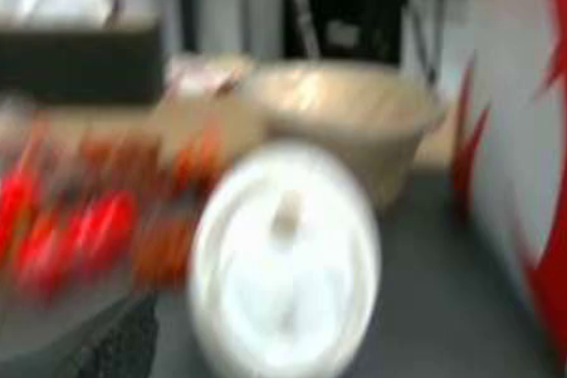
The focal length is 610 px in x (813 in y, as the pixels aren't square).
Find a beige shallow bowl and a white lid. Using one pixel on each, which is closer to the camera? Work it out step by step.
Beige shallow bowl: pixel (384, 106), depth ≈ 56.2 cm
White lid: pixel (284, 256), depth ≈ 29.2 cm
Compare the depths: 29.2 < 56.2
Closer to the camera: white lid
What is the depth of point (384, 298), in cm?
39.1
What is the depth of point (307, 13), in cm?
260.1
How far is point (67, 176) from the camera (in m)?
0.47
